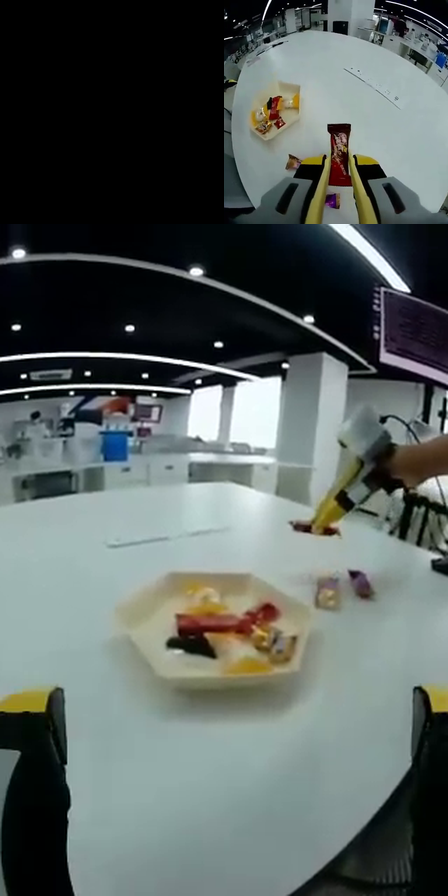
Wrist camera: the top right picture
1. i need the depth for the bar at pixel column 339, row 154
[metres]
It's about 0.125 metres away.
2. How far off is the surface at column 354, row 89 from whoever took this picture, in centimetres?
The camera is 33.5 centimetres from the surface at column 354, row 89.
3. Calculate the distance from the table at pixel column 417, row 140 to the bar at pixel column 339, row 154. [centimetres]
approx 26.5 centimetres
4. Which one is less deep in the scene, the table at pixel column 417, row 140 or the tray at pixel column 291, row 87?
The table sits closer.
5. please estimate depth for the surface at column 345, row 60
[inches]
The surface at column 345, row 60 sits about 18.4 inches away.
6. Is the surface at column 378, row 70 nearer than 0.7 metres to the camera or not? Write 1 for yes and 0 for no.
1
